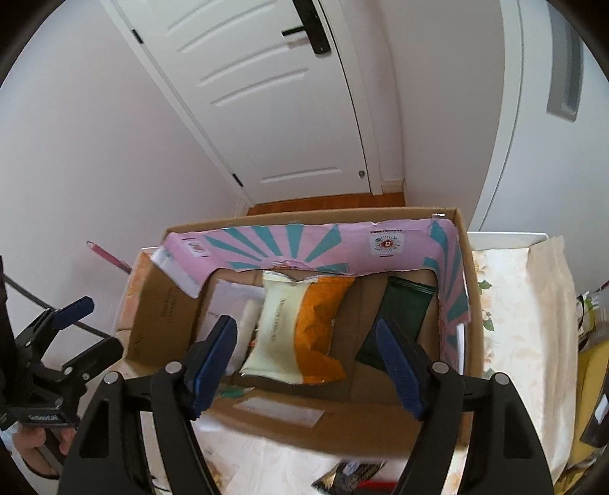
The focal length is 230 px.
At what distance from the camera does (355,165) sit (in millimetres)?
1098

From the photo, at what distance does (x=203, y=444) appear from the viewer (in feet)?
0.659

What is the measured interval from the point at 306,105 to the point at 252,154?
410mm

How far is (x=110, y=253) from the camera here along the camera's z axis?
2.090 feet

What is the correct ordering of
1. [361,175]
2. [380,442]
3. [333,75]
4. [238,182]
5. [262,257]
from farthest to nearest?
[238,182] → [361,175] → [333,75] → [262,257] → [380,442]

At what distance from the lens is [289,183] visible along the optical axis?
1.282 metres

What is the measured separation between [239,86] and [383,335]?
1.057m

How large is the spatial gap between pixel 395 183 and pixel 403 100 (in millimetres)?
581

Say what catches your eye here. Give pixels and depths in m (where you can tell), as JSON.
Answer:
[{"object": "box", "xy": [373, 423], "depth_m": 0.127}, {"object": "yellow bag", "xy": [594, 381]}, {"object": "cream packet", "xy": [278, 331], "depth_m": 0.192}, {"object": "paper bag", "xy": [548, 267]}, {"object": "dark green packet", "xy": [396, 308], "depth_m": 0.209}]

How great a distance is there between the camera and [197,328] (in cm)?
27.5

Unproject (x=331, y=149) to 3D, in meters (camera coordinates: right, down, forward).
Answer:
(0.125, -0.532, 1.028)

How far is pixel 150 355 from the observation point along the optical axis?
0.672 ft

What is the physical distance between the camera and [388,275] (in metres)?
0.231

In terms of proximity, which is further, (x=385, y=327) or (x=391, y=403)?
(x=391, y=403)

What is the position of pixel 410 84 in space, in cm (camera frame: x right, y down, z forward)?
(27.3, -45.4, 43.1)

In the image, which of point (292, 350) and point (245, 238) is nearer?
point (292, 350)

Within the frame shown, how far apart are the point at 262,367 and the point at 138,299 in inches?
6.19

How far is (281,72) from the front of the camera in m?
0.694
